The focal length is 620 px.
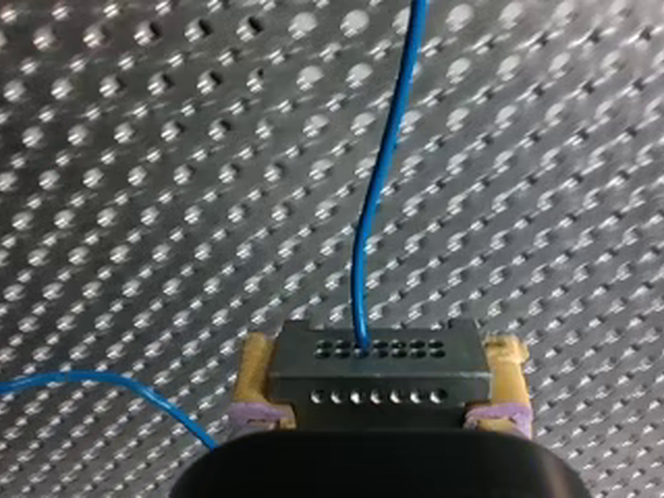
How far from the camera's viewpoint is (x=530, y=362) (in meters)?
0.327

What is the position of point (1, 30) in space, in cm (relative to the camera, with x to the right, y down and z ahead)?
(-12.8, -8.5, 25.6)

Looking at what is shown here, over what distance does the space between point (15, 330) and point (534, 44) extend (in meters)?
0.289

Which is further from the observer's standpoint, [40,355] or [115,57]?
[40,355]

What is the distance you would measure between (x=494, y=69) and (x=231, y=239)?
0.461 ft

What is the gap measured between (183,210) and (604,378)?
23.6cm

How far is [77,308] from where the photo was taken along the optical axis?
1.069 ft

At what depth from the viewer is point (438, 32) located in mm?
242

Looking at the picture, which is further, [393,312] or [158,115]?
[393,312]

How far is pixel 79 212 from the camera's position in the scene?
0.298 metres

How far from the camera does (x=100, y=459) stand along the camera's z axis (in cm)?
39.0

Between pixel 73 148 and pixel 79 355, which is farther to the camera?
pixel 79 355

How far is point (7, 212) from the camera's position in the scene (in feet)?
0.986

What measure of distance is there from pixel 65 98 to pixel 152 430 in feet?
0.654

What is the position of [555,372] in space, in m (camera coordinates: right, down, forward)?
(0.120, 0.067, 0.329)

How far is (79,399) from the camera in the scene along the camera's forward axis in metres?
0.363

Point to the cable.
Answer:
(378, 185)

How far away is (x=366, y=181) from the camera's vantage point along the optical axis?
27.8 cm
